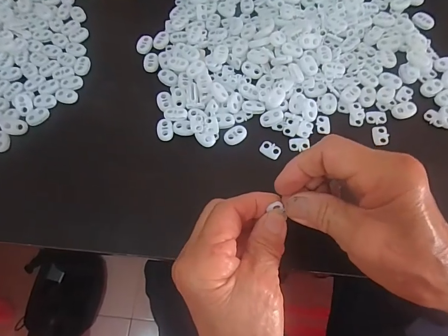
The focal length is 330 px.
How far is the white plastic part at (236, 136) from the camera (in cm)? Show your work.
Edge pixels: (225, 142), (245, 128)
Physical size ≈ 2.4 cm
Size in pixels = √((245 - 225)² + (142 - 128)²) = 24 px
Distance = focal length · physical size / size in pixels = 330 · 2.4 / 24 = 33.0 cm
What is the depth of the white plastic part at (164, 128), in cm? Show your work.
Edge pixels: (165, 119), (165, 141)
Physical size ≈ 2.1 cm
Size in pixels = 141 - 119 = 22 px
Distance = focal length · physical size / size in pixels = 330 · 2.1 / 22 = 31.5 cm
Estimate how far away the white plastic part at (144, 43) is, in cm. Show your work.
Edge pixels: (144, 35), (144, 54)
Physical size ≈ 2.1 cm
Size in pixels = 54 - 35 = 19 px
Distance = focal length · physical size / size in pixels = 330 · 2.1 / 19 = 36.5 cm
